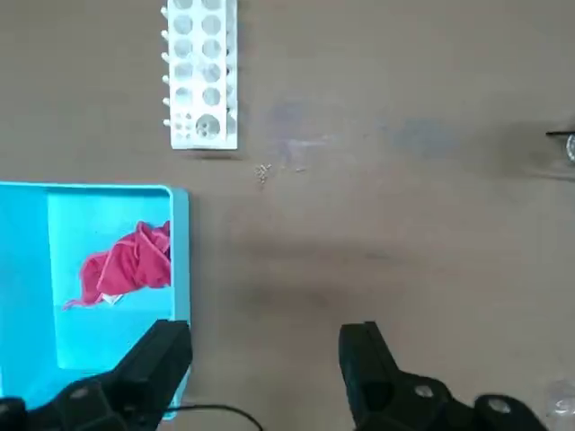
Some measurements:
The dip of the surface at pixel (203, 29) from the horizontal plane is 5°.
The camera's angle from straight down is 7°.
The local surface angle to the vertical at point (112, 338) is 90°.
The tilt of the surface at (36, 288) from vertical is 4°.
